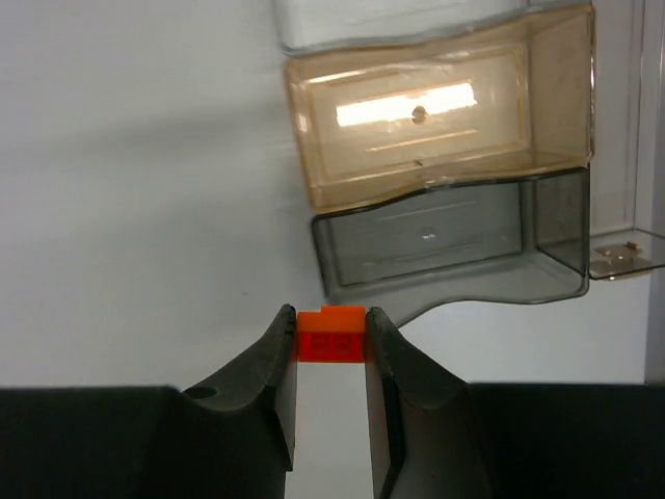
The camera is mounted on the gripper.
[INFO] the spot at column 182, row 161 depth estimate (cm): 27
[INFO] the spot at column 426, row 376–the spot at column 234, row 92 distance (cm): 24
[INFO] depth of the spot at column 577, row 422 (cm): 3
[INFO] more remote of the spot at column 426, row 376 and the spot at column 248, row 336: spot at column 248, row 336
[INFO] Euclidean distance the spot at column 577, row 422 to the spot at column 584, row 226 (cm): 24
